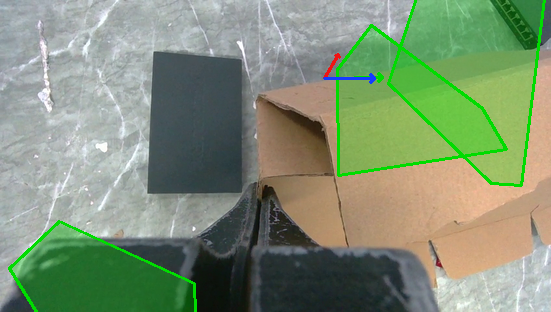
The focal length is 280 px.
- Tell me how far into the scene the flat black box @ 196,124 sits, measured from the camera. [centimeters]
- Roughly 31.3 cm
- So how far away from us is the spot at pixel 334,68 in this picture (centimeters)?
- Roughly 39.3 cm
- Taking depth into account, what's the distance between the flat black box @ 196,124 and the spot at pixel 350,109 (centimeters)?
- Roughly 23.4 cm
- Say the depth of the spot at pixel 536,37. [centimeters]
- Roughly 47.0 cm
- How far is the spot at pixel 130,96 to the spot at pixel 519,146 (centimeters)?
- Roughly 34.8 cm
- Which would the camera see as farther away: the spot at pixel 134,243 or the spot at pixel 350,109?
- The spot at pixel 350,109
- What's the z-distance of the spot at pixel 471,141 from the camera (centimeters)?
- Roughly 12.4 cm
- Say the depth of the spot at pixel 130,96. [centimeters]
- Roughly 32.3 cm
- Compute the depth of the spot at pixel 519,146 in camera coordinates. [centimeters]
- Roughly 13.3 cm
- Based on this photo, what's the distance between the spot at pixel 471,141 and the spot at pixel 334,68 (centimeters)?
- Roughly 29.4 cm
